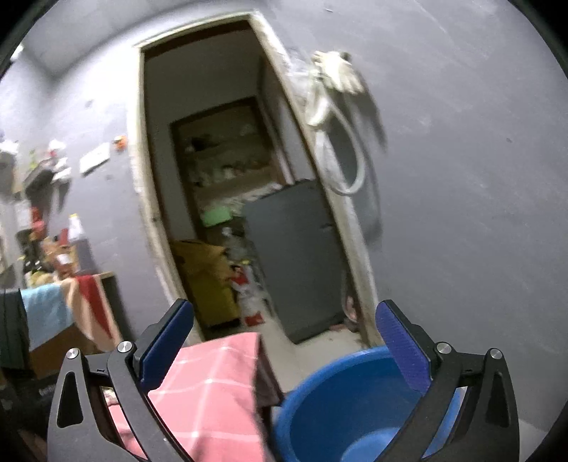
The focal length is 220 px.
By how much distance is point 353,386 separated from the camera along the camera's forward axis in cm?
33.6

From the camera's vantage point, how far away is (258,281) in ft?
5.546

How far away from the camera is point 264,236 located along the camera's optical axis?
111.8 centimetres

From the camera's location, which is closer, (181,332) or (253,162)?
(181,332)

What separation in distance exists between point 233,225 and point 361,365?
151.8 centimetres

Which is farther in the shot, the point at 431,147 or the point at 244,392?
the point at 431,147

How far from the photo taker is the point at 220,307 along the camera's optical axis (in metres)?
1.643

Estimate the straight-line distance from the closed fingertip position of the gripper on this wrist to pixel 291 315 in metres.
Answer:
1.090

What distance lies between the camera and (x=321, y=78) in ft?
2.003

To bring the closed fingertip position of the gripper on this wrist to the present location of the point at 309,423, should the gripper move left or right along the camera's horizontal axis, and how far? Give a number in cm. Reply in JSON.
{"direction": "right", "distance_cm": 4.7}

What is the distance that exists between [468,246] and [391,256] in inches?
15.36

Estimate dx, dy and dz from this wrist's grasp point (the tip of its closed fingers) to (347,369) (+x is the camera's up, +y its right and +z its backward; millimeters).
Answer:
(-208, 119, -207)

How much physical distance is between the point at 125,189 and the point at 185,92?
1.510 m

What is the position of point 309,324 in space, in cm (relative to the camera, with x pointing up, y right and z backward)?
(-49.8, 15.3, -116.2)

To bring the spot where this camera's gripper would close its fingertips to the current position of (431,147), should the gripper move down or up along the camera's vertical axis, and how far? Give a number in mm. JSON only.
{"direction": "up", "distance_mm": 260}

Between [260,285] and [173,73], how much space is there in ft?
6.268

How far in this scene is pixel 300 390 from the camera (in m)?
0.309

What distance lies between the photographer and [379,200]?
0.746 metres

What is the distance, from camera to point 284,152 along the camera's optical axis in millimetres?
1899

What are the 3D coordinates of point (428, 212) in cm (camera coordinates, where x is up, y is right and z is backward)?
(6.8, 41.5, -51.5)

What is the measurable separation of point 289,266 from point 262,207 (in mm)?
339

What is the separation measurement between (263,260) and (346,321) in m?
0.604

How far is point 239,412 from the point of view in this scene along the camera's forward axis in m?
0.195

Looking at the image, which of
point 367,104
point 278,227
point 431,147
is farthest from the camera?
point 278,227

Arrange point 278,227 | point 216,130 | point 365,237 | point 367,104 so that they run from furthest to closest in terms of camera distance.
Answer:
point 216,130, point 278,227, point 365,237, point 367,104

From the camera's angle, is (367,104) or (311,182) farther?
(311,182)

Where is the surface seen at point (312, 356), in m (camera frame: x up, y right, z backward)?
(-0.625, 0.159, -1.007)
